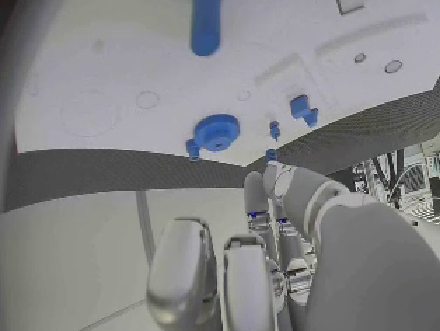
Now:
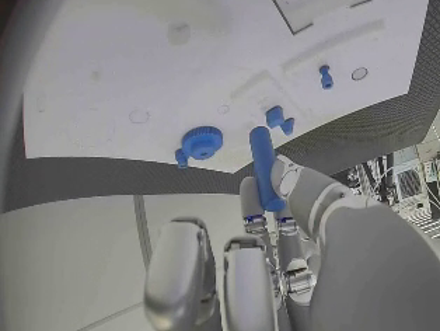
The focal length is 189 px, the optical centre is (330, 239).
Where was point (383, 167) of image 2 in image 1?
[392, 162]
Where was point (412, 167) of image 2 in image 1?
[416, 162]
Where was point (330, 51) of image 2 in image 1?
[369, 39]
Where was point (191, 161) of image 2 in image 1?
[203, 153]
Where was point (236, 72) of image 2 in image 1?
[265, 52]
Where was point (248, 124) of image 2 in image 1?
[270, 113]
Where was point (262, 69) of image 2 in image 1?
[295, 52]
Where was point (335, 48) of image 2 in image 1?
[375, 37]
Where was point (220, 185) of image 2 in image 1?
[231, 179]
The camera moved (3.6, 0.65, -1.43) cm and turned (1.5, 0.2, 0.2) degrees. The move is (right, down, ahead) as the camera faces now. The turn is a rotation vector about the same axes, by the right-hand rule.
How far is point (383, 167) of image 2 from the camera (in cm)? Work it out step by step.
In image 1: (392, 162)
Lens distortion: too large to triangulate
Estimated depth: about 80.0 cm
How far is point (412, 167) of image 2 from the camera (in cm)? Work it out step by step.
In image 1: (416, 162)
Lens distortion: too large to triangulate
Estimated depth: about 246.9 cm
